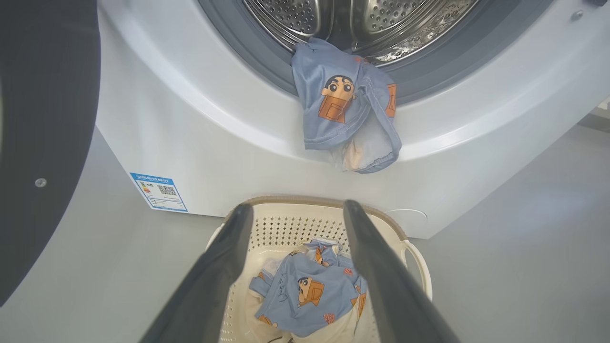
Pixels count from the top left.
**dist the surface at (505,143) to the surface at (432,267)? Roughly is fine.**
30cm.

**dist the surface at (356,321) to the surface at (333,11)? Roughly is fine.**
59cm.

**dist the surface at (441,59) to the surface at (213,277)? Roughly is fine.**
29cm.

